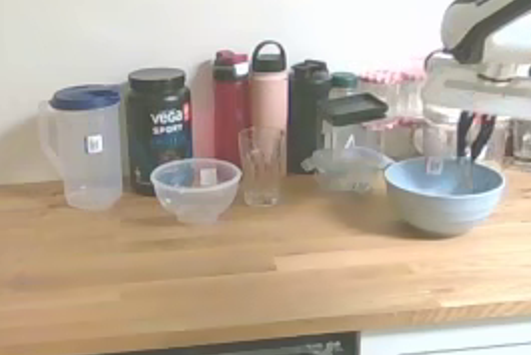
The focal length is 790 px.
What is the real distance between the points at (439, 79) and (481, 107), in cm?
8.4
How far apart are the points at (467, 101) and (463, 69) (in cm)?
5.6
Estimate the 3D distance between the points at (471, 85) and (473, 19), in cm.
22.0
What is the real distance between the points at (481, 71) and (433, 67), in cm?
7.3
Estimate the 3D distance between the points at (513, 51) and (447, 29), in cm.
9.2
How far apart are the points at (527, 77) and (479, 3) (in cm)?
22.7
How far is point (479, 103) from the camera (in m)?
1.261
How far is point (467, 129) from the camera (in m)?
1.299
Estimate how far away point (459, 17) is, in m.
1.077
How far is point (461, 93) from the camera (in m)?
1.259
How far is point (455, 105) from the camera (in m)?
1.272
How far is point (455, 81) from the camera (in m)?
1.252
